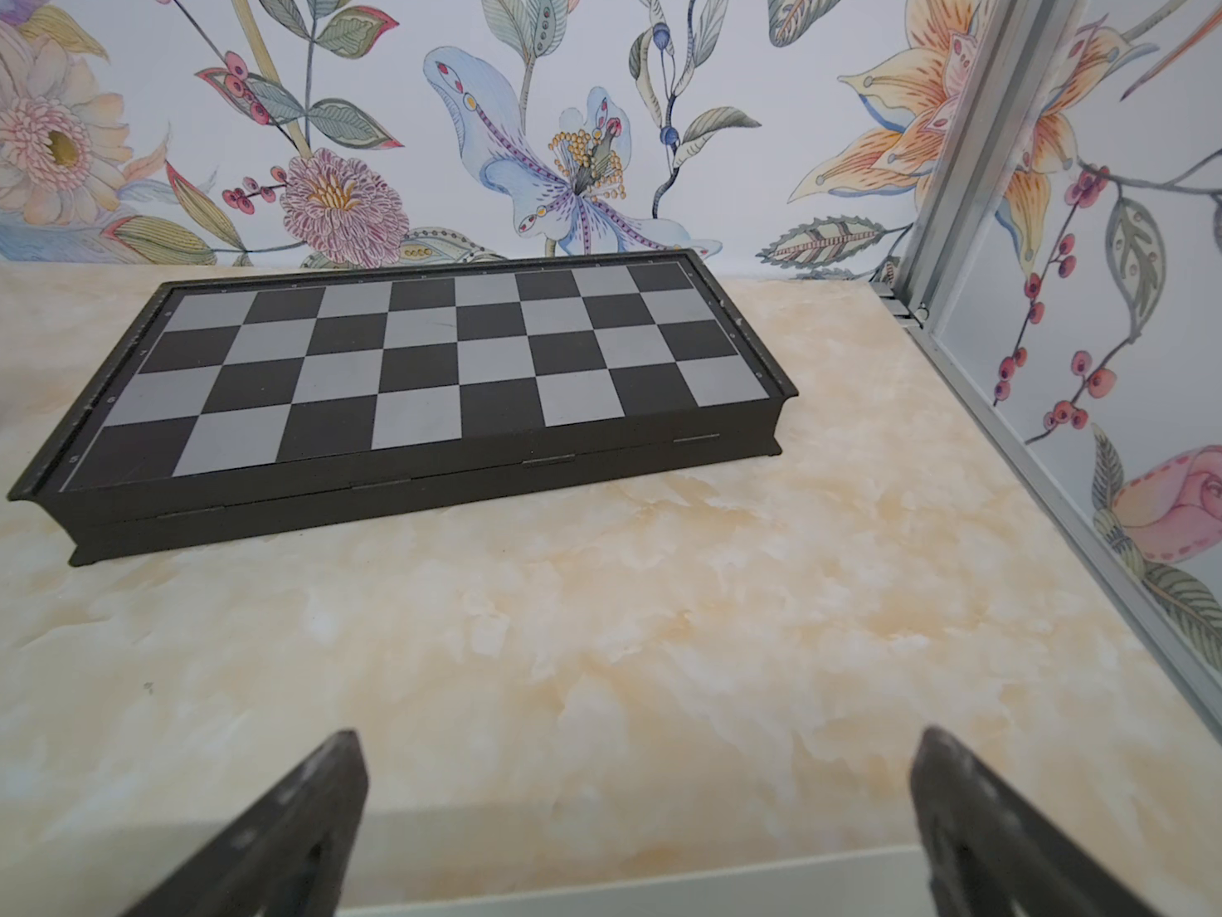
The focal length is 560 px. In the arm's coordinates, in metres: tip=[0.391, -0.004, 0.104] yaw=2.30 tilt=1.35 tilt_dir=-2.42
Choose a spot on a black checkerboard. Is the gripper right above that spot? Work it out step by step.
Black checkerboard: at (310, 371)
Spot straight below the gripper: (626, 911)
Offset right in the picture: about -0.156 m
Offset up in the picture: about 0.185 m
Picture right, in the arm's axes = (cos(yaw), sin(yaw)) = (cos(2.30), sin(2.30)) = (-0.666, 0.746)
Picture up, in the arm's axes = (-sin(yaw), cos(yaw)) = (-0.746, -0.666)
Move = offset right * picture right + offset up * picture up = -0.156 * (-0.666, 0.746) + 0.185 * (-0.746, -0.666) = (-0.034, -0.240) m
New position = tip + move = (0.391, -0.004) + (-0.034, -0.240) = (0.357, -0.244) m
Distance to move = sqrt((-0.034)^2 + (-0.240)^2) = 0.242 m
Lined up (within 0.02 m)? 0.242 >= 0.02, so no
